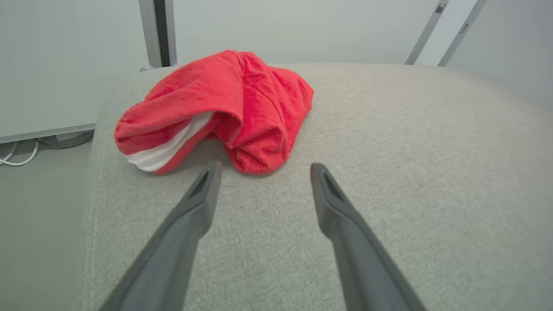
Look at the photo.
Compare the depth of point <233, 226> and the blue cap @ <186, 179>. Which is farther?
No blue cap in view
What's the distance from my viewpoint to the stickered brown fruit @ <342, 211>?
Not visible
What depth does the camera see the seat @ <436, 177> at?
9.6 inches
